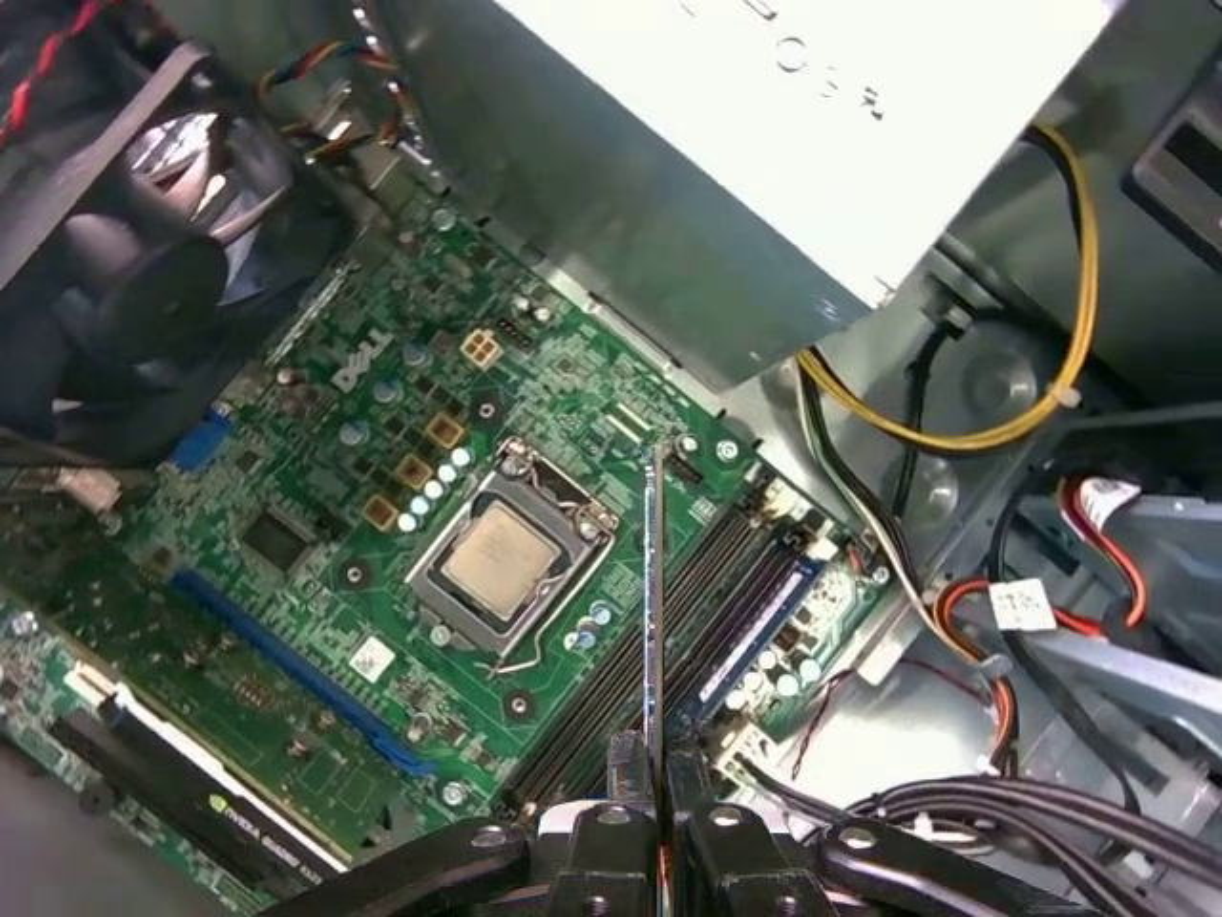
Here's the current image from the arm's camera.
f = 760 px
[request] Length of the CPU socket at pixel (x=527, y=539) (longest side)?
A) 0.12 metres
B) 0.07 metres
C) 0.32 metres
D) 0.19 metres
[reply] B) 0.07 metres
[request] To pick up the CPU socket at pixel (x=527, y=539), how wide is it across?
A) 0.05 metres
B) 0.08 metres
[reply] A) 0.05 metres
